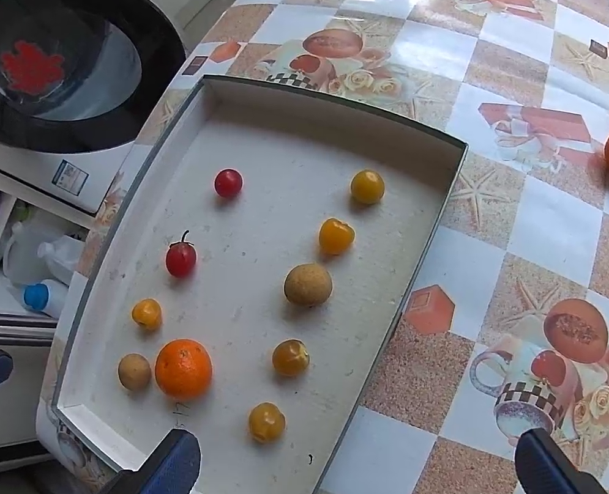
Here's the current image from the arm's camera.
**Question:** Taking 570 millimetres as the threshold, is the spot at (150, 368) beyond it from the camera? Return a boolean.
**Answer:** False

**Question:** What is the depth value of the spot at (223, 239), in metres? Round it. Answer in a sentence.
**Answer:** The distance between the lens and the spot at (223, 239) is 0.26 metres.

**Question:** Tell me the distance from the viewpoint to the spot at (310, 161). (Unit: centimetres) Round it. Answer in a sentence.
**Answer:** Seen from the camera, the spot at (310, 161) lies at a depth of 27 centimetres.

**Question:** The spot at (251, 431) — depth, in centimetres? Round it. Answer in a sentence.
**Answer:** Along the camera's viewing axis, the spot at (251, 431) is 21 centimetres out.

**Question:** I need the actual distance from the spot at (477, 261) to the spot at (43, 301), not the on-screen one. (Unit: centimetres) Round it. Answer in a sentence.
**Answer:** The real-world distance between the spot at (477, 261) and the spot at (43, 301) is approximately 87 centimetres.

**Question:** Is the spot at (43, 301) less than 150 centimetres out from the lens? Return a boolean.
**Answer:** True

